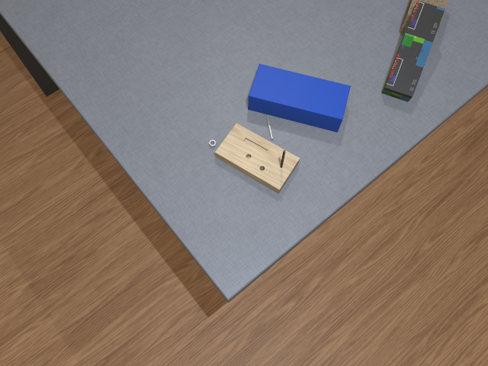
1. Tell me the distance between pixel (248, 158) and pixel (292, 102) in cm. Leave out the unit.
14.0
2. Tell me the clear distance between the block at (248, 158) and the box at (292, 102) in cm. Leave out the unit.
4.9
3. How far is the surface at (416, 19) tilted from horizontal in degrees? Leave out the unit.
18
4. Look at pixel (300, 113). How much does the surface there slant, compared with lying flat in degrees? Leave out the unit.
90
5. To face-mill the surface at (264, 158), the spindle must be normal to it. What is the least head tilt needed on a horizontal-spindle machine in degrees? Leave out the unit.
90
